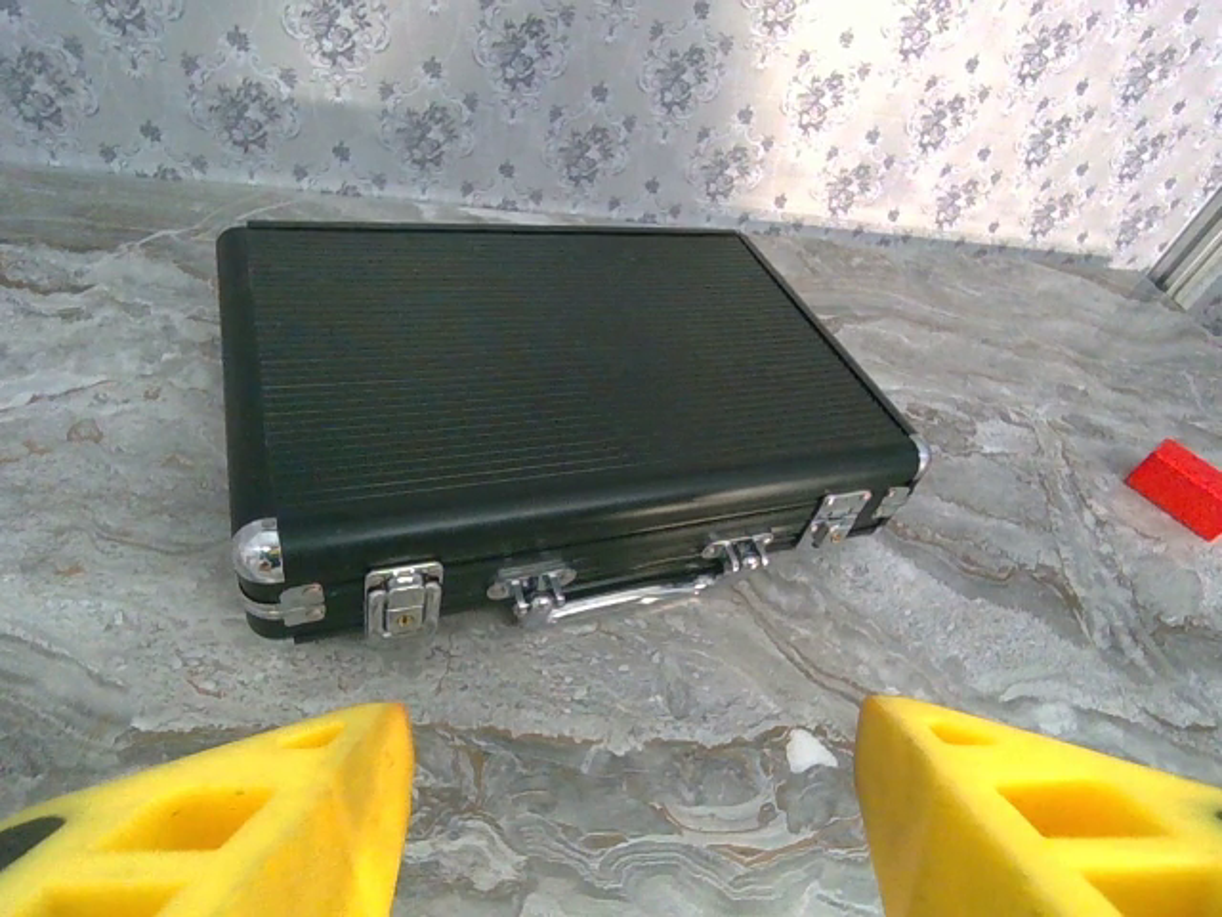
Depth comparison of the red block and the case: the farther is the red block.
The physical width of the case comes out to 29.5 centimeters.
